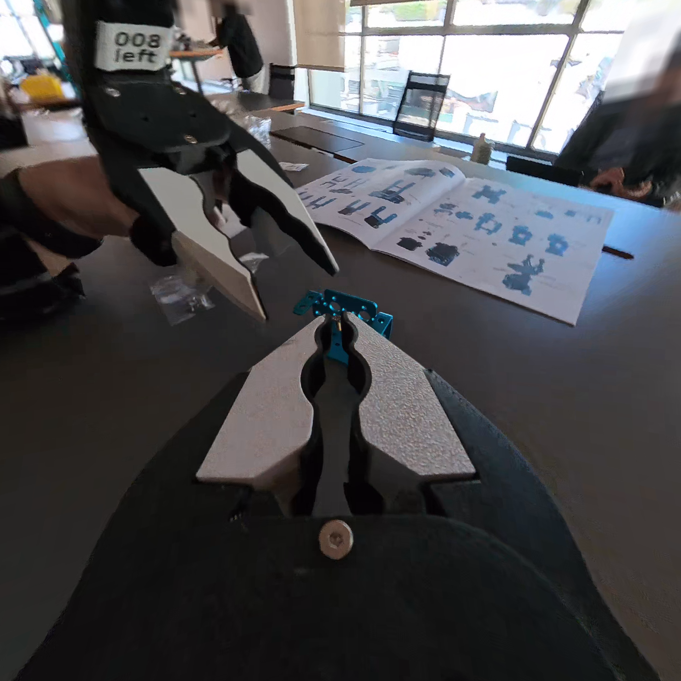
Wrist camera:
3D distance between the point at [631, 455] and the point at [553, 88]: 370 centimetres
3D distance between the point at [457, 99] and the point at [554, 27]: 95 centimetres
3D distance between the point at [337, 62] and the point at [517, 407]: 535 centimetres
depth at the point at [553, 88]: 252 centimetres
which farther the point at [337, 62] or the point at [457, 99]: the point at [337, 62]
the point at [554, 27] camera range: 235 centimetres
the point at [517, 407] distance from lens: 19 centimetres
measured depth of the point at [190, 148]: 17 centimetres
